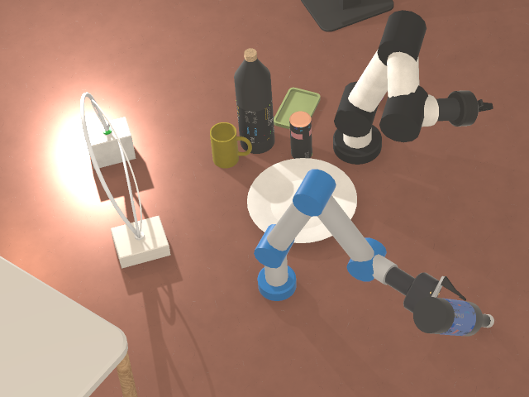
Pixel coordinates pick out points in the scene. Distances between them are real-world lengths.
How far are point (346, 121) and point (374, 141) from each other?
13.4cm

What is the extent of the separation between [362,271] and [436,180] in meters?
0.413

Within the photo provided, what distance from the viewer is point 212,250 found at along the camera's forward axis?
338.5 centimetres

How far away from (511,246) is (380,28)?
0.794 metres

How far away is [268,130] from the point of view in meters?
3.521

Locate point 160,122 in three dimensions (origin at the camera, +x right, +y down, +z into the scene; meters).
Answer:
(-0.266, -0.194, 3.655)

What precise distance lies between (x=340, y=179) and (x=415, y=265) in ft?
0.998

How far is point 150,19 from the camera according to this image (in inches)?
153.61

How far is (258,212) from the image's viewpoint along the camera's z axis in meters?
3.433

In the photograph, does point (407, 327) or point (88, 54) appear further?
point (88, 54)

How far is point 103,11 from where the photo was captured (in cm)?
393.0

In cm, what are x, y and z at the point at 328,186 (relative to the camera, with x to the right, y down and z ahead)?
(13.3, -2.5, 296.2)

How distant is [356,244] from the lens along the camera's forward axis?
10.231 ft

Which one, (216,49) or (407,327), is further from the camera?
(216,49)

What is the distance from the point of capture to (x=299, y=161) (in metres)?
3.522

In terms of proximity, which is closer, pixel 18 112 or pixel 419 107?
pixel 419 107

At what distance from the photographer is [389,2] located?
12.735 feet
